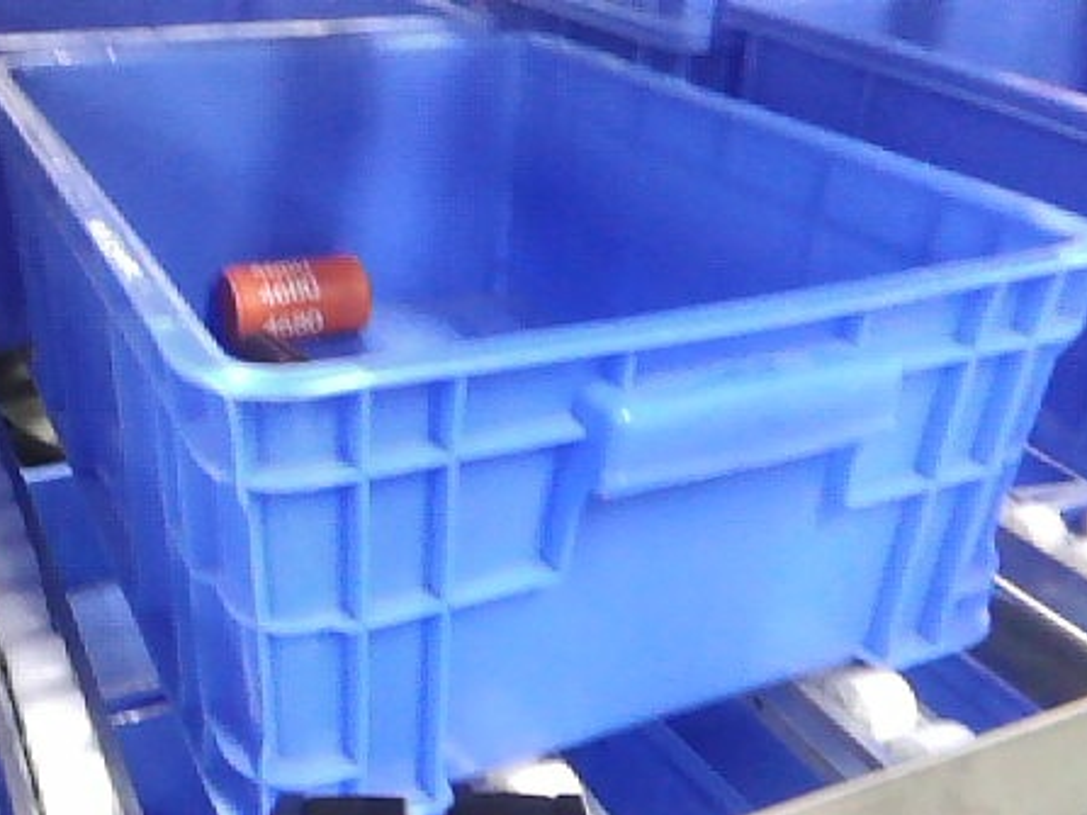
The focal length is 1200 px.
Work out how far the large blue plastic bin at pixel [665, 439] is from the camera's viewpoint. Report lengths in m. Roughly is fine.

Estimated at 0.34 m.

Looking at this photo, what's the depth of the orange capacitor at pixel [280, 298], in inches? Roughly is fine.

About 26 in.

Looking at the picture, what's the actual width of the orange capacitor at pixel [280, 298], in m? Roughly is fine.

0.04 m or so.

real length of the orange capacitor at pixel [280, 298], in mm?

Looks like 86 mm.

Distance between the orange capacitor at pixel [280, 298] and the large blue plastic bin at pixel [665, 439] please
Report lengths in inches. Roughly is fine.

~15 in

